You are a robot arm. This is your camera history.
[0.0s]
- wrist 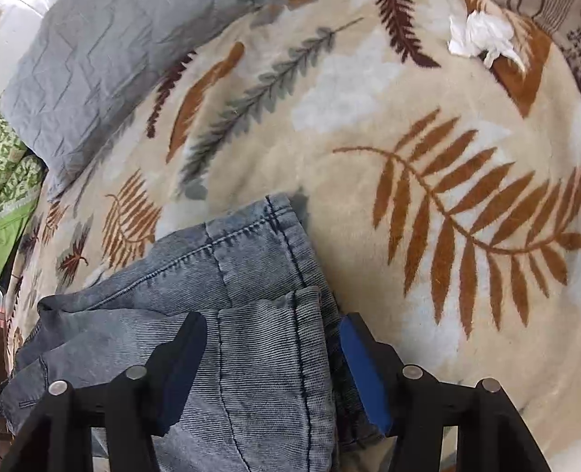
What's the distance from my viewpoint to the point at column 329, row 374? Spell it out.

Thirteen centimetres

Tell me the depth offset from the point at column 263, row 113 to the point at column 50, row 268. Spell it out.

Fifteen centimetres

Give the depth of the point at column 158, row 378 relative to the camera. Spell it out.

Seven centimetres

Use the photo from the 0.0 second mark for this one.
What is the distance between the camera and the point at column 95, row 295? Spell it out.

Twenty-seven centimetres

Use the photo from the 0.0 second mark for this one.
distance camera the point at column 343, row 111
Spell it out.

Twenty-one centimetres

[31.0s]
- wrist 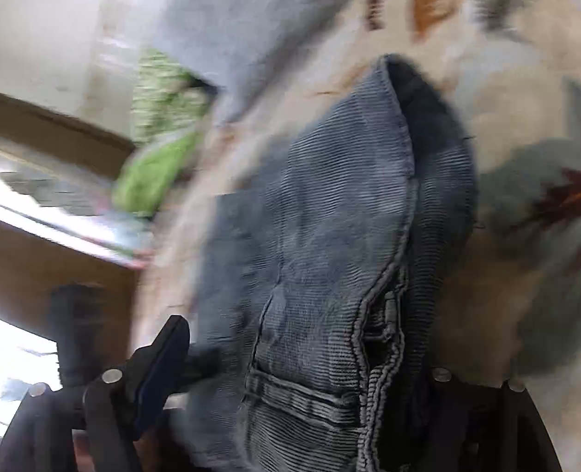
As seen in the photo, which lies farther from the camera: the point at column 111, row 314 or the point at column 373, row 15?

The point at column 111, row 314

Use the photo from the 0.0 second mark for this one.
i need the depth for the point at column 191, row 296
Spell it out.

Twenty centimetres

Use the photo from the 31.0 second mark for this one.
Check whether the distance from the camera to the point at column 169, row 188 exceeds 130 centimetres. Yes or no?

No

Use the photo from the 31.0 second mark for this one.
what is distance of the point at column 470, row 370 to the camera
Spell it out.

Nine centimetres

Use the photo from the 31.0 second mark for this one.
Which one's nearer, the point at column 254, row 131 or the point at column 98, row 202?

The point at column 254, row 131

